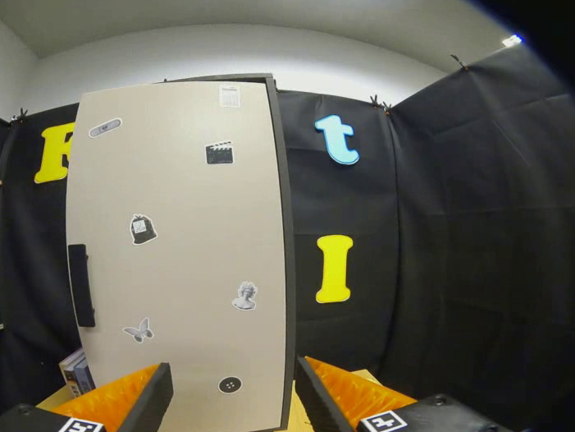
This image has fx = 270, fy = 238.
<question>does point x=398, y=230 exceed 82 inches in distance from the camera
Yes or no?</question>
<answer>No</answer>
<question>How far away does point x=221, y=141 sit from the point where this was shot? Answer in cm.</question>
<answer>Around 38.6 centimetres</answer>
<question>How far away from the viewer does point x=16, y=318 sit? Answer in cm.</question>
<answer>Around 42.2 centimetres</answer>
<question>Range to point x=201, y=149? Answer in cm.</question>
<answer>Around 37.2 centimetres</answer>
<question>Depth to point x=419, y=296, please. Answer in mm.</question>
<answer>Around 978 millimetres</answer>
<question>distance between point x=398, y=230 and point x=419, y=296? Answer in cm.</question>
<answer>Around 34.5 centimetres</answer>
